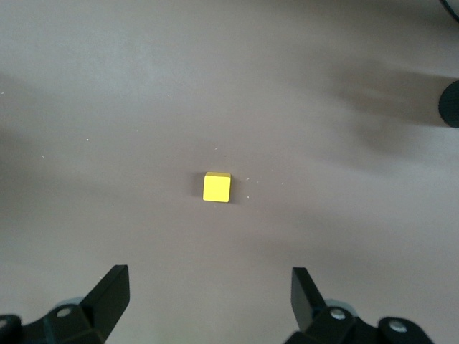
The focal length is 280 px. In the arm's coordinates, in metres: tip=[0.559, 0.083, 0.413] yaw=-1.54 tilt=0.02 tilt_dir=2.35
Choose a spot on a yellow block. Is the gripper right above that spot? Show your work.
Yellow block: pixel (217, 183)
Where the gripper would land: (226, 179)
Gap right in the image ≈ -0.018 m
Gap up in the image ≈ -0.007 m
Image right, in the arm's axes = (cos(yaw), sin(yaw)) = (cos(-1.54), sin(-1.54)) = (0.031, -1.000)
Image up, in the arm's axes = (-sin(yaw), cos(yaw)) = (1.000, 0.031)
Move = gap right · image right + gap up · image up = -0.018 · (0.031, -1.000) + (-0.007) · (1.000, 0.031) = (-0.008, 0.018) m
New position = tip + move = (0.559, 0.083) + (-0.008, 0.018) = (0.551, 0.101) m
Length of the move = √((-0.008)² + 0.018²) = 0.01970 m
Lined up (within 0.02 m)? 0.01970 < 0.02, so yes
